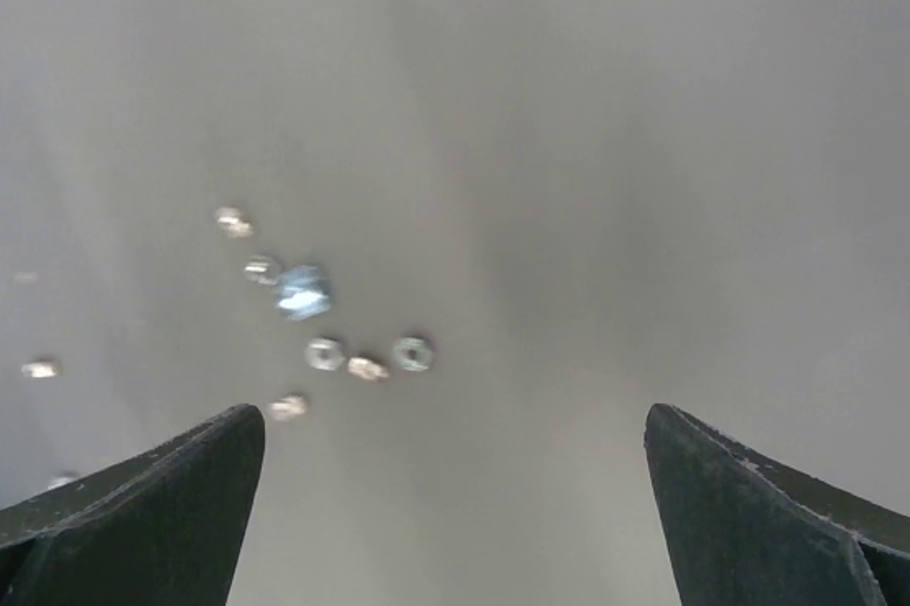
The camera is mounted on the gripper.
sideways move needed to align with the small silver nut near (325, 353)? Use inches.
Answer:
left by 2.4 inches
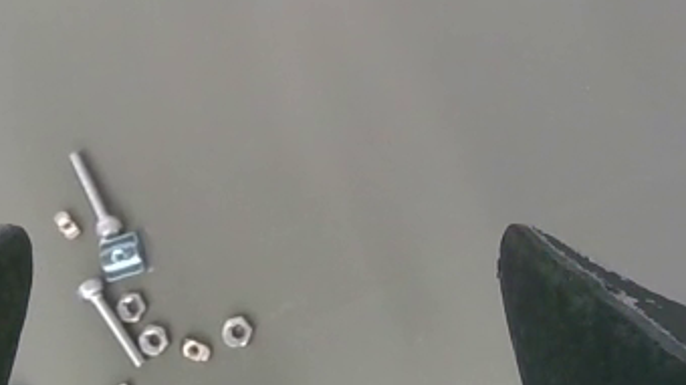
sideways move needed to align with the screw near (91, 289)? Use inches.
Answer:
left by 3.5 inches
